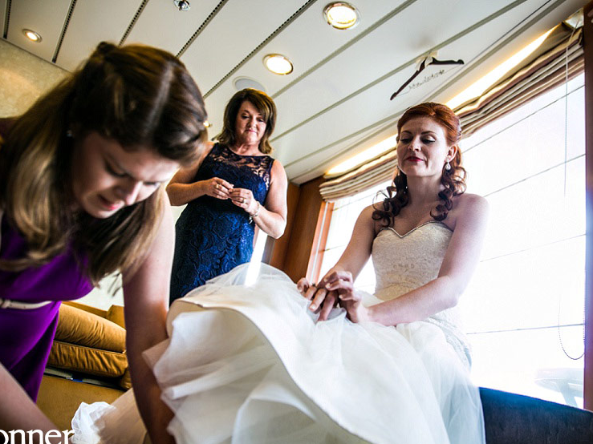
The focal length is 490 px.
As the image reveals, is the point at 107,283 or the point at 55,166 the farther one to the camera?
the point at 107,283

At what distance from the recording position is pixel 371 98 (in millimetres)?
3741

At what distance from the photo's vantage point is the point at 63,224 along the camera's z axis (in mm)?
746

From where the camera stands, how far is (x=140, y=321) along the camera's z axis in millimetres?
872

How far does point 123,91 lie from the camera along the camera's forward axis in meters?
0.68

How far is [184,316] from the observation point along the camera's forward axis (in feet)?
2.42

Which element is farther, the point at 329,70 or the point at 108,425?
the point at 329,70

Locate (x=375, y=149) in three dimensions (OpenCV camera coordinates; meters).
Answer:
(0.71, -0.65, 4.40)

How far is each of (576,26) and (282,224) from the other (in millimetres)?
1978

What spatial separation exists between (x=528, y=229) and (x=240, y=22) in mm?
2223

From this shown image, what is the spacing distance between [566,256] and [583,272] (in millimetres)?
151

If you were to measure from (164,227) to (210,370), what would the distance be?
291 millimetres

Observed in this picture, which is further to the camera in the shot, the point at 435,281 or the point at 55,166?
the point at 435,281

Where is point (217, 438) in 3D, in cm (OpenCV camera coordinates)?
(-10, 28, 64)

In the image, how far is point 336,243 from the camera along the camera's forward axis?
4.65 meters

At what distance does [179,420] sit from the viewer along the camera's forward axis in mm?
664

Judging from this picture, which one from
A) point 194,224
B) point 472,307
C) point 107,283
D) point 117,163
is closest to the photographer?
point 117,163

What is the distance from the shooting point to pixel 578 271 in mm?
2308

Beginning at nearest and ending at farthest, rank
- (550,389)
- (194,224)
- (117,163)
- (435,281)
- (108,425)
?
(117,163)
(108,425)
(435,281)
(194,224)
(550,389)

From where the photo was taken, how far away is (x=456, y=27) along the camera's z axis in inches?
116

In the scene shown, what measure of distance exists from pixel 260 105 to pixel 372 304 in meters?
1.15

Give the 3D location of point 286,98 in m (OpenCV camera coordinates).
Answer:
(-0.08, -1.00, 4.00)

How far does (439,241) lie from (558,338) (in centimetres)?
123
